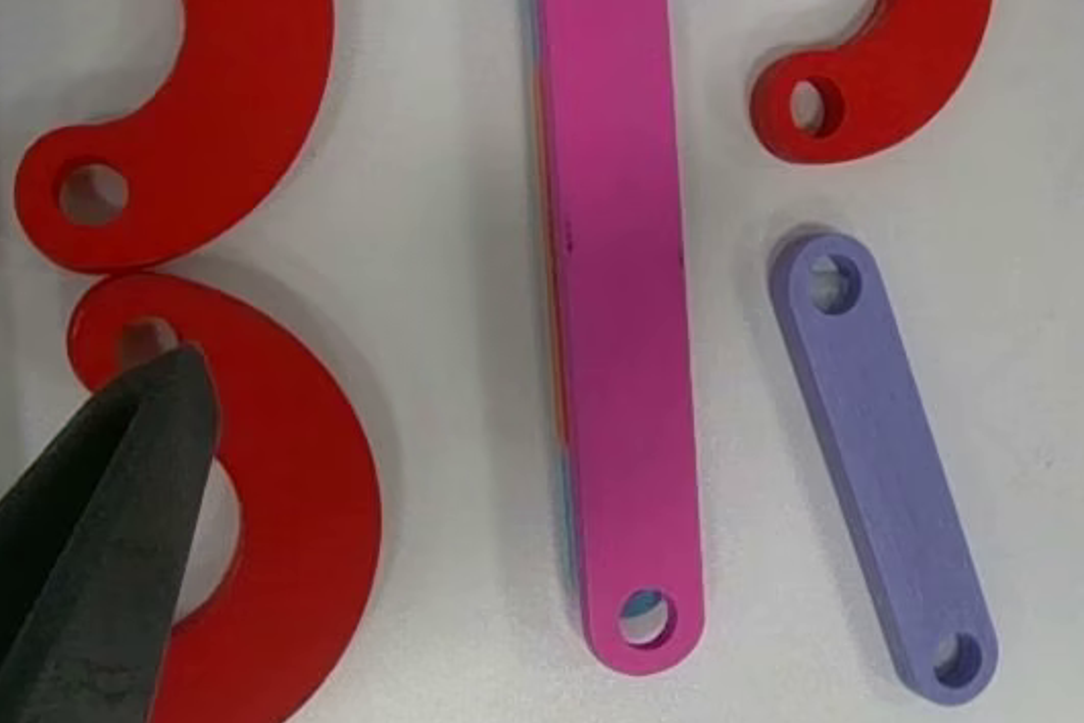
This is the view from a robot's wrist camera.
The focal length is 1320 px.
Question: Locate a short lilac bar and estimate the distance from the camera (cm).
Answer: column 882, row 466, 22 cm

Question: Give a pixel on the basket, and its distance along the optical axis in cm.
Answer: Not visible.

